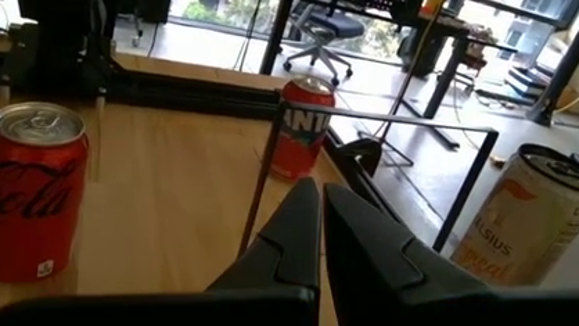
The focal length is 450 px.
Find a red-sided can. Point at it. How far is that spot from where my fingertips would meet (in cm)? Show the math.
Where the fingertips would meet: pixel (330, 199), depth ≈ 10.9 cm
Red-sided can: pixel (35, 143), depth ≈ 28.0 cm
Ahead = object depth - fingertip depth = 28.0 - 10.9 = 17.1 cm
Right of the fingertips ≈ -16.9 cm
Down from the fingertips ≈ -0.6 cm
Straight-line distance = √(ahead² + right² + down²) = √(17.1² + (-16.9)² + (-0.6)²) = 24.0 cm
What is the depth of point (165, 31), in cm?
339.2
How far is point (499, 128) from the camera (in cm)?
377.7
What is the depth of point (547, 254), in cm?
27.9
